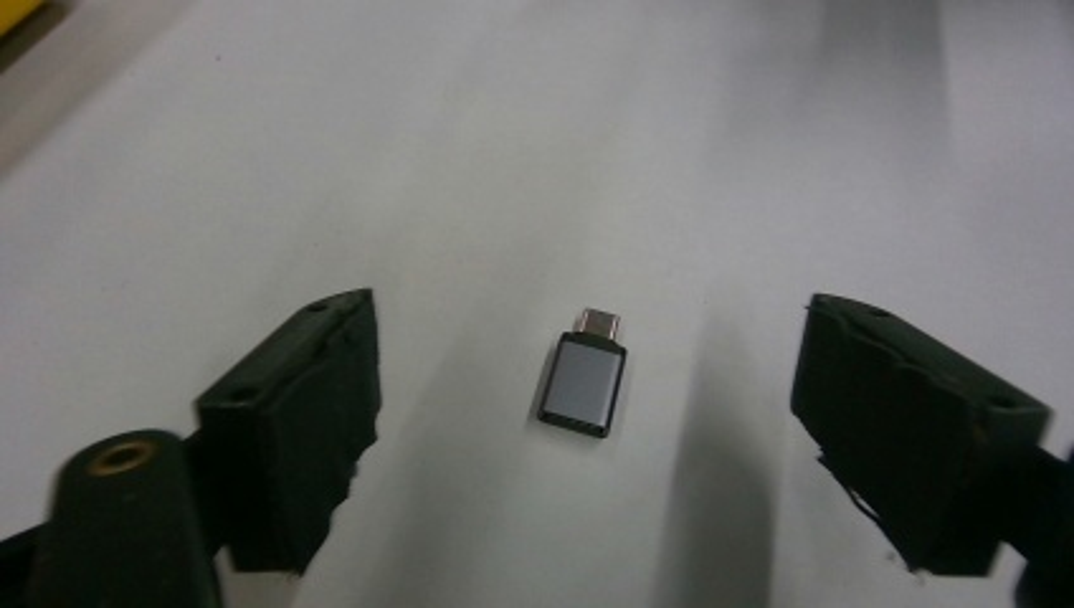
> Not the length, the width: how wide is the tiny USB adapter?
~0.6in
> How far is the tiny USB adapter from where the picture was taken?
~4.5in
